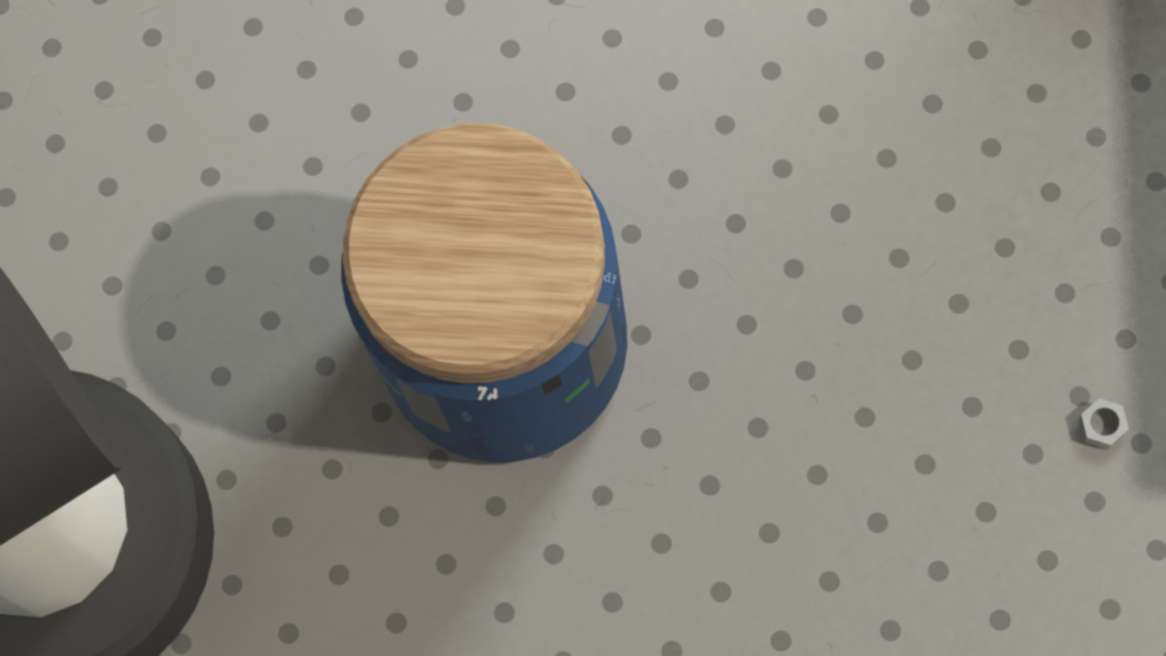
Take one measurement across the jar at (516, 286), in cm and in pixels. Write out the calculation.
True span ~ 7.5 cm
Endpoints: (352, 320), (618, 266)
Span in pixels = sqrt((618 - 352)**2 + (320 - 266)**2) = 271 px
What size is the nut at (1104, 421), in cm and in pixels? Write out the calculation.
True span ~ 1.6 cm
Endpoints: (1084, 441), (1122, 406)
Span in pixels = sqrt((1122 - 1084)**2 + (441 - 406)**2) = 52 px
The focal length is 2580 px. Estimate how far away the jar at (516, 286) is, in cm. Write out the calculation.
Depth = focal length * true span / span in pixels = 2580 * 7.5 / 271 = 71.4 cm
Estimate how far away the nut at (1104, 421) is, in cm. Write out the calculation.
Depth = focal length * true span / span in pixels = 2580 * 1.6 / 52 = 79.4 cm
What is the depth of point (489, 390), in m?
0.709
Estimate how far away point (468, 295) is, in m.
0.698
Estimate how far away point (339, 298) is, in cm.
81.4
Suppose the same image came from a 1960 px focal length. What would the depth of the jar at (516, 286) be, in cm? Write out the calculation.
Depth = focal length * true span / span in pixels = 1960 * 7.5 / 271 = 54.2 cm
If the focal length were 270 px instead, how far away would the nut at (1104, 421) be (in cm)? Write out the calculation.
Depth = focal length * true span / span in pixels = 270 * 1.6 / 52 = 8.3 cm
